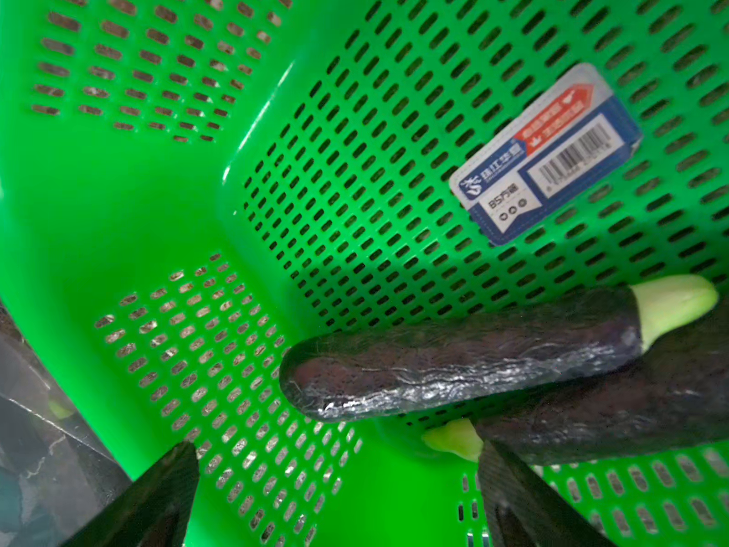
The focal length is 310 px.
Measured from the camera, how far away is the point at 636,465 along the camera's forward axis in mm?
126

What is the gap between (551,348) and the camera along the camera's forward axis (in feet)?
0.373

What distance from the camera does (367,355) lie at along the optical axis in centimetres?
13.3

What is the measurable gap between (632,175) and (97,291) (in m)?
0.208

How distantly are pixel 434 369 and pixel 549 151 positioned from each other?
0.286ft

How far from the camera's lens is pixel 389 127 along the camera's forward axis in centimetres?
13.4

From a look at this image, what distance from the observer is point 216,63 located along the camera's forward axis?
0.119 m

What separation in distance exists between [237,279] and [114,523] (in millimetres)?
118

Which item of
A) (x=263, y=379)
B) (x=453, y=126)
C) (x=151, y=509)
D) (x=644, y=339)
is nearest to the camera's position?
(x=151, y=509)

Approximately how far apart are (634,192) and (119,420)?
0.675 feet

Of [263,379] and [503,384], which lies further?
[263,379]

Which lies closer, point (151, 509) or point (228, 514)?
point (151, 509)

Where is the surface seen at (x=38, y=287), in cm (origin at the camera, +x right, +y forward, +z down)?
(-12.3, 10.3, 0.5)

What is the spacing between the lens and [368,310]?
0.167 m

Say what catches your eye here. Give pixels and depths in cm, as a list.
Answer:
- eggplant [460, 365]: 12.2 cm
- green basket [91, 189]: 11.2 cm

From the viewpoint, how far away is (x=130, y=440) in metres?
0.109

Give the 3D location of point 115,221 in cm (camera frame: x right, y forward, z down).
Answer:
(-10.7, 12.2, -2.1)

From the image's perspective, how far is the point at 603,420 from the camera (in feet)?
0.379
